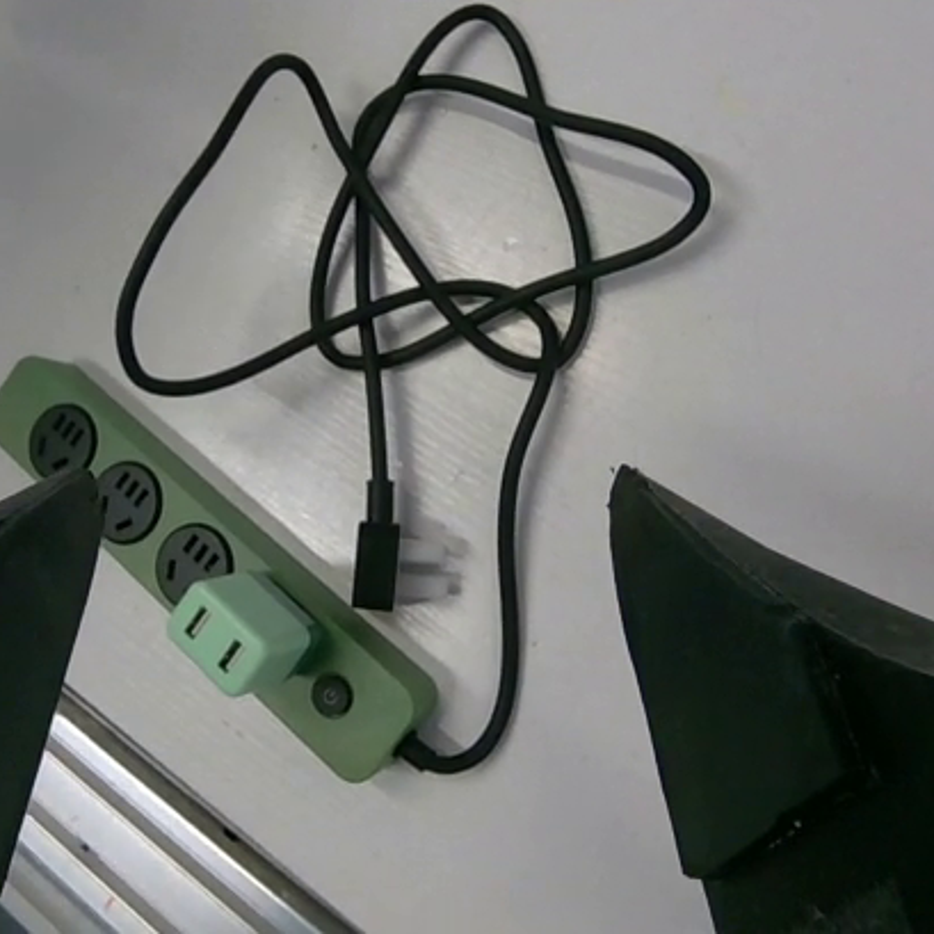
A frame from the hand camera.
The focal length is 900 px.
Which image half, right or left, should the arm drop a lid in so it is on the other side from the pale green plug? Answer: Right
Suppose a fan blew on the pale green plug from the side that faces the centre of the picture. Which way would it get pushed, right or left? Answer: Left
